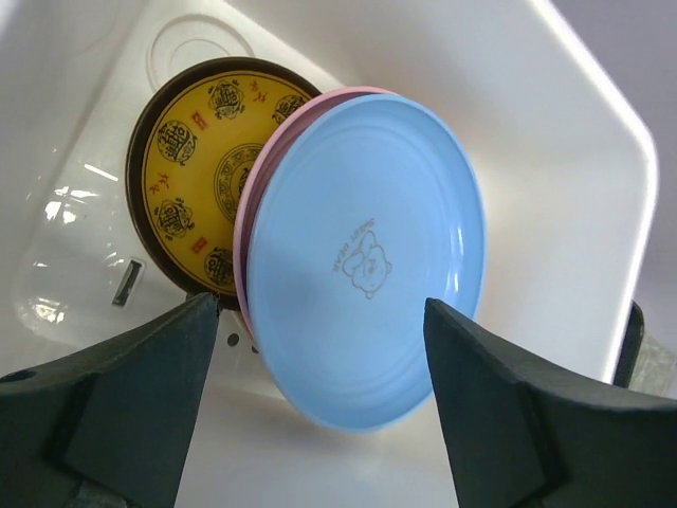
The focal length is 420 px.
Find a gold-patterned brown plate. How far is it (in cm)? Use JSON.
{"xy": [195, 159], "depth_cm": 24.4}
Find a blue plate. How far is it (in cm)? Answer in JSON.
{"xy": [366, 264], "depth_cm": 25.4}
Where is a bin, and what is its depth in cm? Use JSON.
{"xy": [529, 138], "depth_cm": 30.2}
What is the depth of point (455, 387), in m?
0.110
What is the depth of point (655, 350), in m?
0.692
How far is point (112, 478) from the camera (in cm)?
8.1
